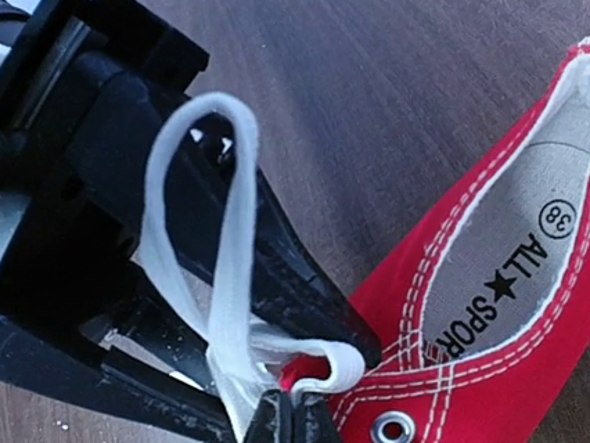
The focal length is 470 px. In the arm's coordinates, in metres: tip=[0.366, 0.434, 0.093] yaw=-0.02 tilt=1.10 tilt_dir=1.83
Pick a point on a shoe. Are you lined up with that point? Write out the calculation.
Shoe: at (486, 309)
Spot straight below the gripper: (395, 419)
Offset right in the picture ≈ 0.042 m
Offset up in the picture ≈ 0.024 m
Picture right, in the arm's axes = (cos(yaw), sin(yaw)) = (cos(-0.02), sin(-0.02)) = (1.000, -0.020)
Picture up, in the arm's axes = (-sin(yaw), cos(yaw)) = (0.020, 1.000)
Move = offset right × picture right + offset up × picture up = 0.042 × (1.000, -0.020) + 0.024 × (0.020, 1.000) = (0.042, 0.023) m
Goal = tip + move = (0.366, 0.434) + (0.042, 0.023) = (0.408, 0.457) m
Length of the move = √(0.042² + 0.023²) = 0.048 m
Lined up (within 0.02 m)? 0.048 ≥ 0.02, so no
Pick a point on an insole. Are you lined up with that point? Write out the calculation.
Insole: at (502, 267)
Spot straight below the gripper: (395, 419)
Offset right in the picture ≈ 0.047 m
Offset up in the picture ≈ 0.034 m
Picture right, in the arm's axes = (cos(yaw), sin(yaw)) = (cos(-0.02), sin(-0.02)) = (1.000, -0.020)
Picture up, in the arm's axes = (-sin(yaw), cos(yaw)) = (0.020, 1.000)
Move = offset right × picture right + offset up × picture up = 0.047 × (1.000, -0.020) + 0.034 × (0.020, 1.000) = (0.048, 0.033) m
Goal = tip + move = (0.366, 0.434) + (0.048, 0.033) = (0.414, 0.467) m
Length of the move = √(0.048² + 0.033²) = 0.058 m
Lined up (within 0.02 m)? 0.058 ≥ 0.02, so no
